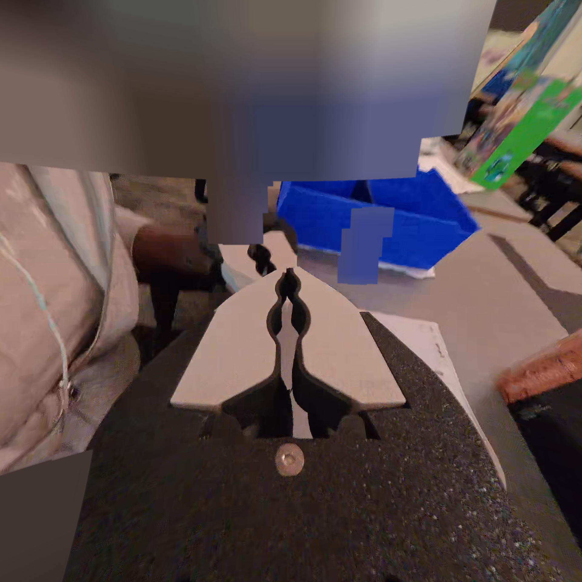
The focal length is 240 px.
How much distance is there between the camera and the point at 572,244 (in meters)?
2.428

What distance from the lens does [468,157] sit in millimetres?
809

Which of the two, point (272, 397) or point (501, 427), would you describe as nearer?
point (272, 397)

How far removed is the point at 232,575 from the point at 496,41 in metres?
1.262

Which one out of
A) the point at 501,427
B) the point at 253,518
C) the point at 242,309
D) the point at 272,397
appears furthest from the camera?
the point at 501,427

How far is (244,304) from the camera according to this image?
0.098 metres

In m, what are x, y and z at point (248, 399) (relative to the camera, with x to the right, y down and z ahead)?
(-0.012, 0.029, 0.066)

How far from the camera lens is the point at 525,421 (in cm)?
26.9

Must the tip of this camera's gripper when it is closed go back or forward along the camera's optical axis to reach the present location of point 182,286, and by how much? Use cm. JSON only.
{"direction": "forward", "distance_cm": 24.1}

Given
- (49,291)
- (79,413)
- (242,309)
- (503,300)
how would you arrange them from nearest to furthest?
(242,309) → (49,291) → (79,413) → (503,300)

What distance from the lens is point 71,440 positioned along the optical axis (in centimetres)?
21.8

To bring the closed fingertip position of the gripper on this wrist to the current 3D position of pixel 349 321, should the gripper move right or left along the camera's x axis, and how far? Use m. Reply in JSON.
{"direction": "right", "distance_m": 0.023}

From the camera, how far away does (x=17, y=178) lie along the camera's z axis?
0.166 meters

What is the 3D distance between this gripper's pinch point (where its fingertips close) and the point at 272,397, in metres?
0.082

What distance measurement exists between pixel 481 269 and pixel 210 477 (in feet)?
1.931

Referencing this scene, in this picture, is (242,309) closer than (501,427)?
Yes

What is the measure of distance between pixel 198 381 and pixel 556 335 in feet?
1.837

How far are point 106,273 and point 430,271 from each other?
464mm

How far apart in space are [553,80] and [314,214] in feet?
2.456

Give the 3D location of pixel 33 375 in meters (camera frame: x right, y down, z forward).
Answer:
(-0.179, 0.059, 0.170)

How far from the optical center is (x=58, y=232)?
7.48 inches

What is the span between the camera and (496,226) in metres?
0.630

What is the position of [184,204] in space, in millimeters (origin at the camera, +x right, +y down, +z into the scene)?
(-733, -597, 1685)

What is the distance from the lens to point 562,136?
1895 mm

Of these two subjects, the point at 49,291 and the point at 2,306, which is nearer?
the point at 2,306

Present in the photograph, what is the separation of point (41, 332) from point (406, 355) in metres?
0.235

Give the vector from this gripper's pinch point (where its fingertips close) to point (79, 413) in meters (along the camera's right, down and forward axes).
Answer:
(-0.193, 0.123, 0.081)
